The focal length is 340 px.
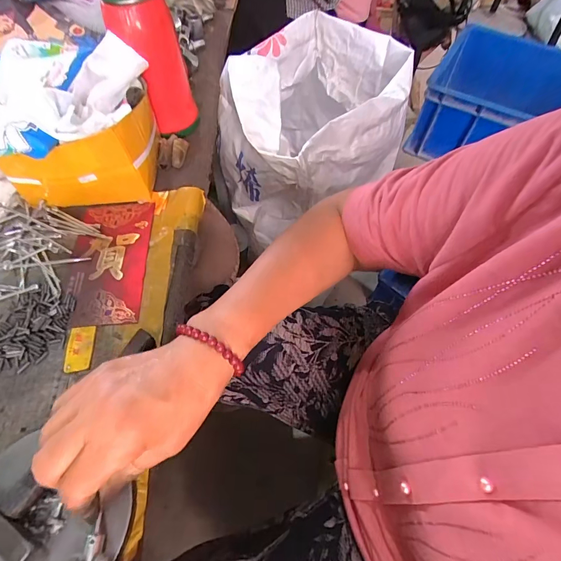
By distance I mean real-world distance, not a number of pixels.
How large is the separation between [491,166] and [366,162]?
1.300ft

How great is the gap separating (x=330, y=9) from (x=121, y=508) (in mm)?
1491

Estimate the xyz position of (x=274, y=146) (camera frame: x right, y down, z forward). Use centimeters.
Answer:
(-0.9, -21.2, 54.2)

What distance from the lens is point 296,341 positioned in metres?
0.465

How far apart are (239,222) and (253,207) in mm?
162

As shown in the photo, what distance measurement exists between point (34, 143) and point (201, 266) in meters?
0.435

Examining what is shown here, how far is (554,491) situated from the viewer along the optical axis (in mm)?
190

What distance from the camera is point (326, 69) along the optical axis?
2.378 feet

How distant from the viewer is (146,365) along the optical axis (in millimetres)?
258

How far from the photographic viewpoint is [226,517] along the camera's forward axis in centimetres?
78.3

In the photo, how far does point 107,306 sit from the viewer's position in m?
0.357

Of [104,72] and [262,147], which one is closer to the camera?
[104,72]

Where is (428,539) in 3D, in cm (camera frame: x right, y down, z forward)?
(11.4, 19.9, 26.4)

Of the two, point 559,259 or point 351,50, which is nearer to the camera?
point 559,259

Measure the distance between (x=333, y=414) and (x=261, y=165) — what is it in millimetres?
404

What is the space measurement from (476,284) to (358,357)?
0.851ft

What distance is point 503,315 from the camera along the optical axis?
231 mm

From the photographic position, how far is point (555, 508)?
0.622 ft

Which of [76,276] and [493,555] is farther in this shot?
[76,276]

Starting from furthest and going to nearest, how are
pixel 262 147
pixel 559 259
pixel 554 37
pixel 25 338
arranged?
1. pixel 554 37
2. pixel 262 147
3. pixel 25 338
4. pixel 559 259

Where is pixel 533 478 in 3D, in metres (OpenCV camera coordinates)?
(0.148, 0.116, 0.201)

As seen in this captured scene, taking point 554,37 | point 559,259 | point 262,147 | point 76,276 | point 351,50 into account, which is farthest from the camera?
point 554,37

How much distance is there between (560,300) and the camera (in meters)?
0.193
